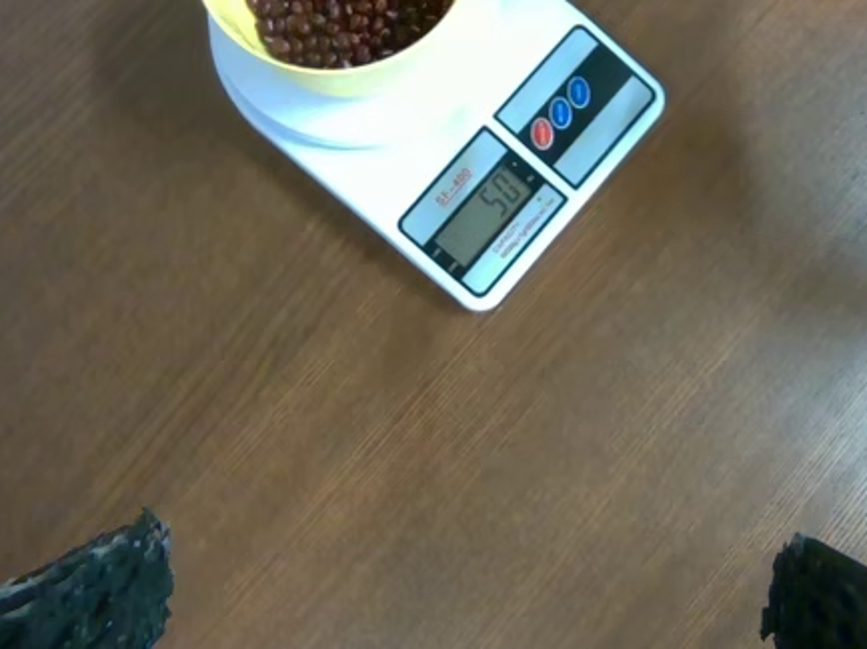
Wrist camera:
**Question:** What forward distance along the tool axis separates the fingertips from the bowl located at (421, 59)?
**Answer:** about 239 millimetres

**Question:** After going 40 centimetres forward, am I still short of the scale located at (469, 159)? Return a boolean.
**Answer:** false

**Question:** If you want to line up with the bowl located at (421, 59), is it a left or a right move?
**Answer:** left

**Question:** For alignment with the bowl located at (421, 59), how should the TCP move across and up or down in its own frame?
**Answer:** left by 26 millimetres and up by 57 millimetres

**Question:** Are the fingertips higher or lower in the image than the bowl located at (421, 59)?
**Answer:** lower

